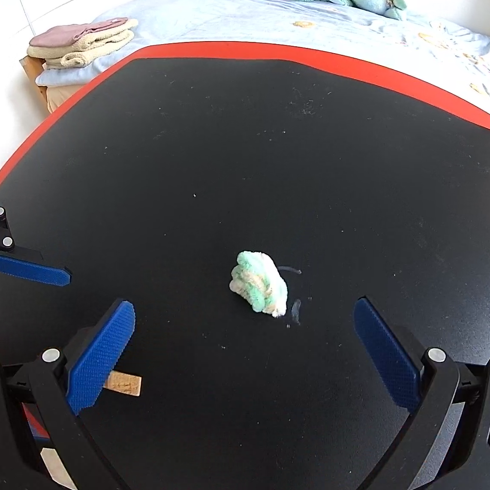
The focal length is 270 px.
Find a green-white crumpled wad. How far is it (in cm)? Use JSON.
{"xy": [260, 283], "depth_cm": 12.9}
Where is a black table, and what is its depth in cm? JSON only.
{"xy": [328, 141], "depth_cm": 20.4}
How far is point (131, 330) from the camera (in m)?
0.10
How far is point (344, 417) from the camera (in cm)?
10.1
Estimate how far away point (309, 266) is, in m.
0.15
